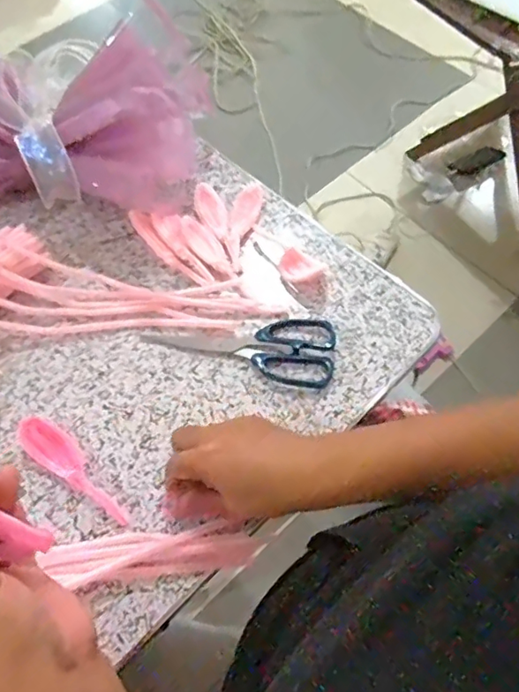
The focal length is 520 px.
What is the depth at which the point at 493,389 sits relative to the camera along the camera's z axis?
131.3cm

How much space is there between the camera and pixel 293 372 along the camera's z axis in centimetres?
49.0

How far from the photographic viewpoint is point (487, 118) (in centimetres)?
144.8

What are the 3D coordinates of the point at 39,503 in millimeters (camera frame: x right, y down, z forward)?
(-185, 132, 439)

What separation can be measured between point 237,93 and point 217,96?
0.067m

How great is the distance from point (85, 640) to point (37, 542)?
0.062m

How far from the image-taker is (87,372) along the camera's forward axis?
496 mm

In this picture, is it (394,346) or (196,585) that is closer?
(196,585)

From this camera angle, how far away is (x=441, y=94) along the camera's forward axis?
1870mm

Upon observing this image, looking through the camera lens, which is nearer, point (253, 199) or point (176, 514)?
point (176, 514)

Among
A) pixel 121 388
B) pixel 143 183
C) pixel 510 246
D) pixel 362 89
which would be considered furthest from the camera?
pixel 362 89

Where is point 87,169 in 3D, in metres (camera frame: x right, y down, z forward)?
(-0.171, -0.176, 0.519)

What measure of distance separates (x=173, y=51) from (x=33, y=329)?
1.524m

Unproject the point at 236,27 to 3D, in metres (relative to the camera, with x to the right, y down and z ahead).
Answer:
(-0.079, -1.112, 1.826)

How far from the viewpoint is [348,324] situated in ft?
1.687

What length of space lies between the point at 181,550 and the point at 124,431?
4.60 inches

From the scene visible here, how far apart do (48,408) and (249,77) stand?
1572 millimetres

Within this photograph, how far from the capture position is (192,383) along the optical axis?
489 millimetres

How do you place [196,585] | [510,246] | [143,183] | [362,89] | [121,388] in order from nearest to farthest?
[196,585]
[121,388]
[143,183]
[510,246]
[362,89]

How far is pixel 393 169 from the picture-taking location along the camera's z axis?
1.515m

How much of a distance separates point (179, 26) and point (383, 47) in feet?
2.343

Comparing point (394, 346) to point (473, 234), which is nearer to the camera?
point (394, 346)

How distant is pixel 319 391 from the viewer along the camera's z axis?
479 mm
